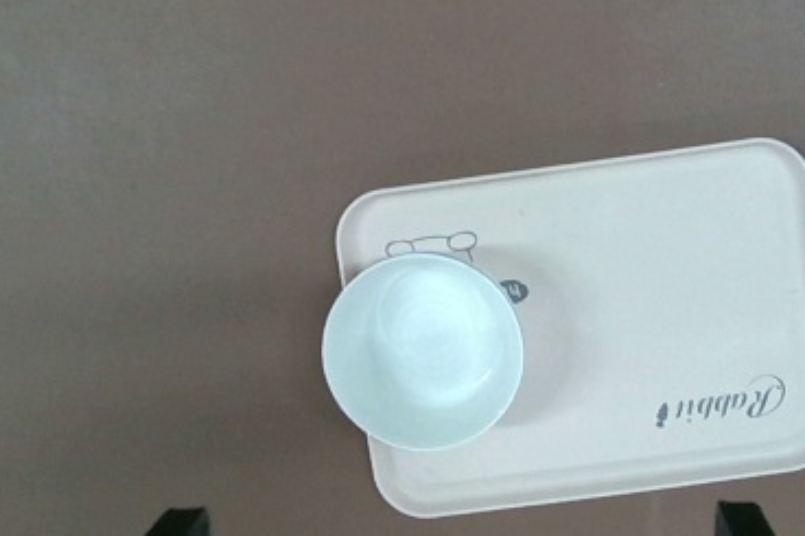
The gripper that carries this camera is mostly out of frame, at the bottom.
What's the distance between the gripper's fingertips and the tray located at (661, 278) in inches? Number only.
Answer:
15.6
